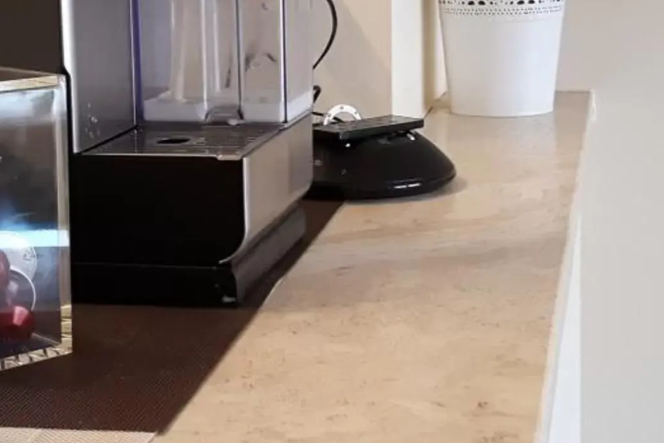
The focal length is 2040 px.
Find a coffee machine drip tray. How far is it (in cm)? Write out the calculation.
Position in the image: (188, 211)
Edges: (74, 249), (312, 167)
Apparent size = sqrt((312 - 74)^2 + (249 - 167)^2) = 252 px
True size: about 10.9 cm
Depth = focal length * true size / apparent size = 2040 * 10.9 / 252 = 88.2 cm
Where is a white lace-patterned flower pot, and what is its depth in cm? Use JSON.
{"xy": [502, 32], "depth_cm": 132.0}
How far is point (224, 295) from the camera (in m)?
0.868
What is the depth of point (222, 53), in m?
0.993
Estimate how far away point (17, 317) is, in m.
0.809
